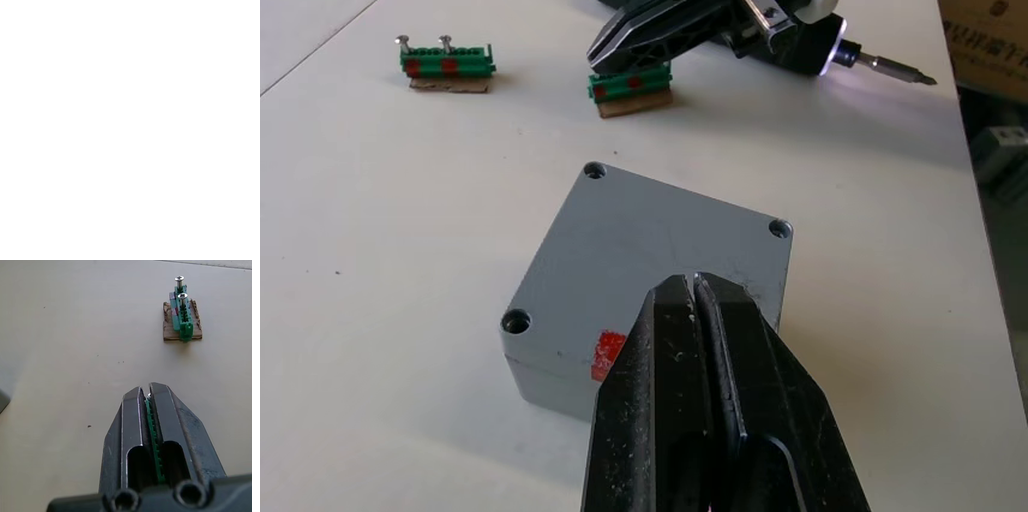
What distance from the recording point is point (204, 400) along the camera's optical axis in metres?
0.110

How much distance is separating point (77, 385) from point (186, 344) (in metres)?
0.075

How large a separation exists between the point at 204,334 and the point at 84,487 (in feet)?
0.381

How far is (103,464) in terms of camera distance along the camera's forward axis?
6.3 centimetres

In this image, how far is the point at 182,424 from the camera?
6.6 centimetres

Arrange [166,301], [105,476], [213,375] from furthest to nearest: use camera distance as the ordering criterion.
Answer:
1. [166,301]
2. [213,375]
3. [105,476]

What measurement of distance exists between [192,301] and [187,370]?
6.2 cm

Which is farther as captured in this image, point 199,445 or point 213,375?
point 213,375

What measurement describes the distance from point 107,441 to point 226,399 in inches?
2.88

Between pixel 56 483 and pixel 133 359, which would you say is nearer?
pixel 56 483

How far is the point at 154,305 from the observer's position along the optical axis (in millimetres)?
156

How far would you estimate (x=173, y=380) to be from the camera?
119mm

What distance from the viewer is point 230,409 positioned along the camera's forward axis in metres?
0.105

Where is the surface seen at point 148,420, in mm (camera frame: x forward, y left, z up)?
(75, -8, -13)

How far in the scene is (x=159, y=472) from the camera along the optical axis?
0.209 feet

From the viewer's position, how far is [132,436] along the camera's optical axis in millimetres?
65

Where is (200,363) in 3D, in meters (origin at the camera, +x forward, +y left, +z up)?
(0.125, -0.046, 0.014)

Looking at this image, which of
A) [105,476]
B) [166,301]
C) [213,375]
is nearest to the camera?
[105,476]

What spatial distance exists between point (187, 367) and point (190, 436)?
70mm

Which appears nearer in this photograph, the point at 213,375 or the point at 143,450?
the point at 143,450

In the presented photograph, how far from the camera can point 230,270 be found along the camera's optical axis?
0.559 ft

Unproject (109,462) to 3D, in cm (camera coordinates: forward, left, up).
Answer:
(6.2, 0.5, -2.3)

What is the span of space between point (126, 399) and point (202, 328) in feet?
0.277
